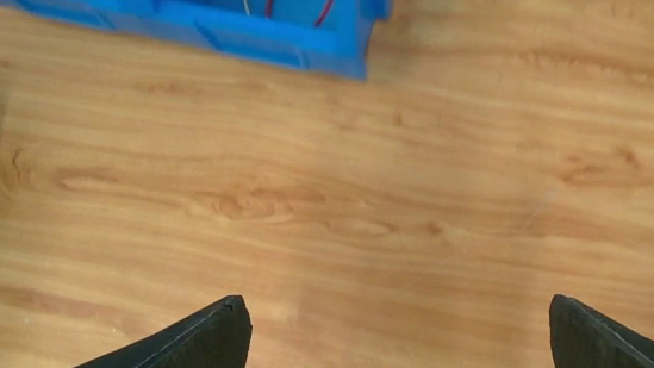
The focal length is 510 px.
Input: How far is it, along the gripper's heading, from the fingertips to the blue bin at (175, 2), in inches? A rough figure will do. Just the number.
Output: 10
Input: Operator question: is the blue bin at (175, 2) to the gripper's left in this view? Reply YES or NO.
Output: YES
